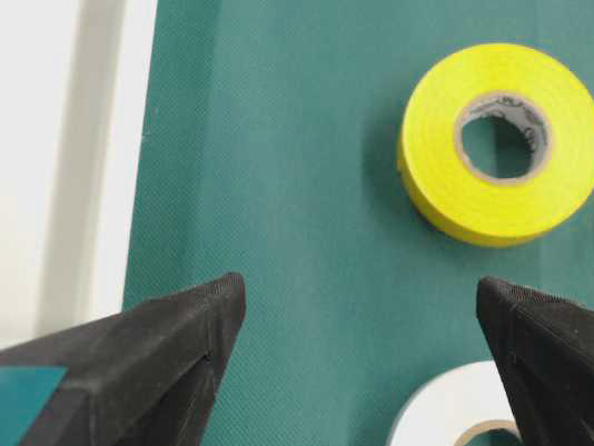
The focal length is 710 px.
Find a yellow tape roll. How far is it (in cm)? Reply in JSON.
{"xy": [513, 82], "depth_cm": 26.2}
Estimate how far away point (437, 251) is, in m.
0.266
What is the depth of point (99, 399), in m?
0.091
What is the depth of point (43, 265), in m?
0.257
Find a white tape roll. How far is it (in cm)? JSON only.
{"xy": [463, 405], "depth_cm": 23.9}
